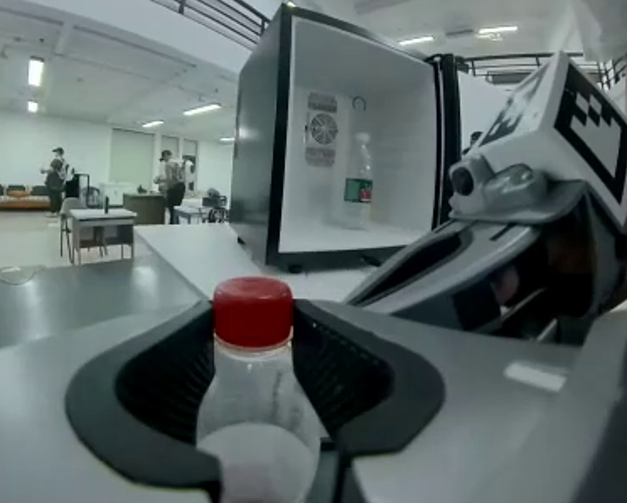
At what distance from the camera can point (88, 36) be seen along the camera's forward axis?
1439mm

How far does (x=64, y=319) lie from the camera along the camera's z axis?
1150mm

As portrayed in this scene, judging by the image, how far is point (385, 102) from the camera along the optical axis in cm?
64.3

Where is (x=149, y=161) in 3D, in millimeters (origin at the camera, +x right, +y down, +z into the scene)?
(-4355, -2252, 5544)

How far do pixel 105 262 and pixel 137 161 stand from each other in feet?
15.660

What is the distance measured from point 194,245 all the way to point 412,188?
54.9cm

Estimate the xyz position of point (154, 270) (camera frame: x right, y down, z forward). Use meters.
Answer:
(-1.493, 0.257, 2.182)

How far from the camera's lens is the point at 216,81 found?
10.625ft

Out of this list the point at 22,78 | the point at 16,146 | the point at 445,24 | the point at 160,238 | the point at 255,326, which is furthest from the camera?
the point at 445,24

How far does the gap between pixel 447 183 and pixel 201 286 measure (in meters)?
0.557

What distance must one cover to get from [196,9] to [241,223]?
3497 mm

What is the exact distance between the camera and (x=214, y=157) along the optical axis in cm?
650.8

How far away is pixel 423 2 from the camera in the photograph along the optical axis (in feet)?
14.821

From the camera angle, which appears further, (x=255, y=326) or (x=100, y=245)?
(x=100, y=245)

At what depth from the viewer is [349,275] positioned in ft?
1.590

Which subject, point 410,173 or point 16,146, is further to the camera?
point 16,146

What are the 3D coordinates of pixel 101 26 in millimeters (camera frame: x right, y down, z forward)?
(-1905, -2005, 1201)

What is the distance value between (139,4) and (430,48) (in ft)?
27.392

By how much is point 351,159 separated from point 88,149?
721.8 cm

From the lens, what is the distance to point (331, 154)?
0.657m

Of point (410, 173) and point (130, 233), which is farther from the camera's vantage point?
point (130, 233)

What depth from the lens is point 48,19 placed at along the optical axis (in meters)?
0.963

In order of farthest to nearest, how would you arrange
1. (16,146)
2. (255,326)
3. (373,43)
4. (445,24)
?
(445,24) → (16,146) → (373,43) → (255,326)
